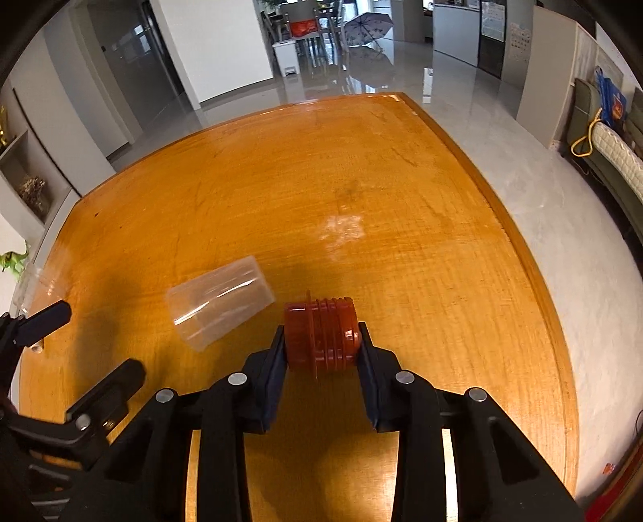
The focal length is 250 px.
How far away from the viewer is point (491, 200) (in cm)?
17.6

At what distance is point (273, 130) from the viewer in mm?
280

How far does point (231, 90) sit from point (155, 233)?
2616mm

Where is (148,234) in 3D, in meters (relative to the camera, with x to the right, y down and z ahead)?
(-0.185, -0.037, 0.216)

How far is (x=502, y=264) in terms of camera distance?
14.4 cm

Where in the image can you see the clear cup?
[219,301]

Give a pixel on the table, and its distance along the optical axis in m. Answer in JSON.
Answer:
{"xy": [402, 180], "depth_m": 0.198}

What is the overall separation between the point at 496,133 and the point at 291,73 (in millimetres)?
2092

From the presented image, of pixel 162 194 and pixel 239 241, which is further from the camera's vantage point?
pixel 162 194

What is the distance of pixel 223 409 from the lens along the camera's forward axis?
2.40 inches

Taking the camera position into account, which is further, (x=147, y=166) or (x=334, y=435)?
(x=147, y=166)

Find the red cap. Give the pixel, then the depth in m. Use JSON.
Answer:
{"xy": [321, 339], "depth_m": 0.104}

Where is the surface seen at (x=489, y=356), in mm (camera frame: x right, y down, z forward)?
(102, 53, 116)

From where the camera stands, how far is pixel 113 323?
164mm

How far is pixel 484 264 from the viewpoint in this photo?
0.482 feet

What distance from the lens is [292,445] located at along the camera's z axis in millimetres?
108

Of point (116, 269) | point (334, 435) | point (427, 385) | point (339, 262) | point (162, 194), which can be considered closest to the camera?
point (427, 385)

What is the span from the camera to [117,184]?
318mm

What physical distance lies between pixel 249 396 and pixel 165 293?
0.144 meters

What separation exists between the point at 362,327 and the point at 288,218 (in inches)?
4.42
